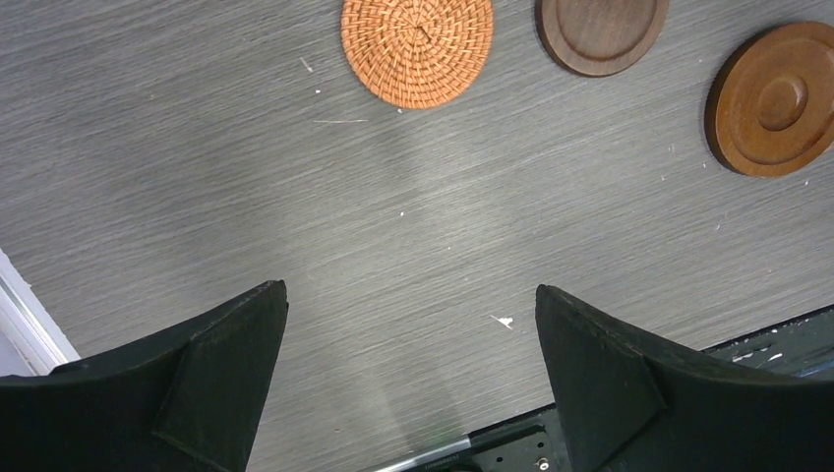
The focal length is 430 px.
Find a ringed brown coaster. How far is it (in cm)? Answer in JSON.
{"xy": [415, 41], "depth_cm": 27.3}
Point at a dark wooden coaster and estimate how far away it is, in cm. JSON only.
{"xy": [598, 33], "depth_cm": 28.2}
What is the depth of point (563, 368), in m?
0.121
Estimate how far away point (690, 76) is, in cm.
30.5
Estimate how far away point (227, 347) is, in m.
0.103
